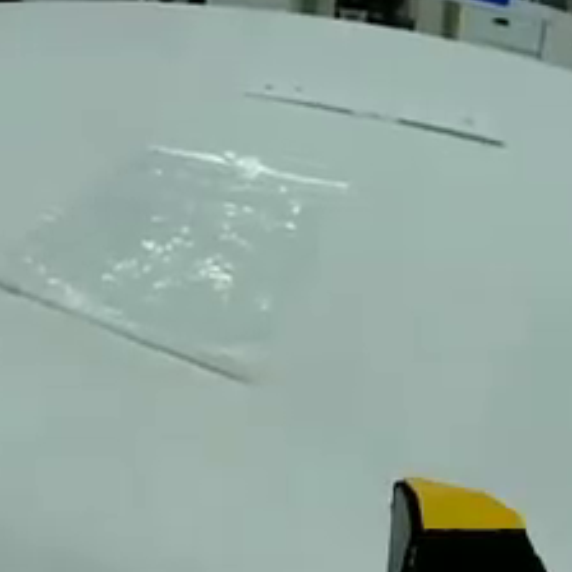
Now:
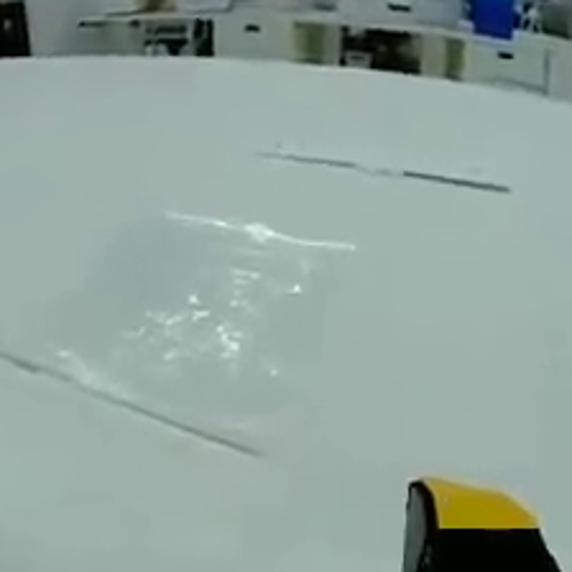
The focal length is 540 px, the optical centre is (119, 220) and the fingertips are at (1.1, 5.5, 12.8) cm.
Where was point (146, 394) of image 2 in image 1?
[135, 320]
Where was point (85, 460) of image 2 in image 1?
[72, 387]
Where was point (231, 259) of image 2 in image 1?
[222, 192]
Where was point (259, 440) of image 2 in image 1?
[249, 367]
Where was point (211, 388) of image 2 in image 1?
[201, 316]
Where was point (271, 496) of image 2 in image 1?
[260, 424]
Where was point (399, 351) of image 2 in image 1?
[390, 289]
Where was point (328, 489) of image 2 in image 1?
[317, 422]
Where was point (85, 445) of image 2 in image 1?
[72, 371]
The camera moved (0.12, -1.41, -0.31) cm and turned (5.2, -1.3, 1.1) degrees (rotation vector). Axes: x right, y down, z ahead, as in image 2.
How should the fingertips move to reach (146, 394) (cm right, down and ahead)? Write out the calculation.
Match in image 1: (135, 320)
Lens distortion: too large to triangulate
Depth by eye ≈ 26.3 cm
Right of the camera ≈ 1.4 cm
Down from the camera ≈ 8.8 cm
Offset = (right, down, depth) - fingertips = (1.4, 8.8, 26.3) - (1.1, 5.5, 12.8) = (0.3, 3.3, 13.5) cm
If I closed now, would that point be between the fingertips? no
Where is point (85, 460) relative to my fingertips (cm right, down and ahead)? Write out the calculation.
Match in image 1: (72, 387)
Lens distortion: too large to triangulate
Depth by eye ≈ 22.6 cm
Right of the camera ≈ -1.5 cm
Down from the camera ≈ 10.8 cm
Offset = (right, down, depth) - fingertips = (-1.5, 10.8, 22.6) - (1.1, 5.5, 12.8) = (-2.6, 5.3, 9.8) cm
If I closed now, would that point be between the fingertips? no
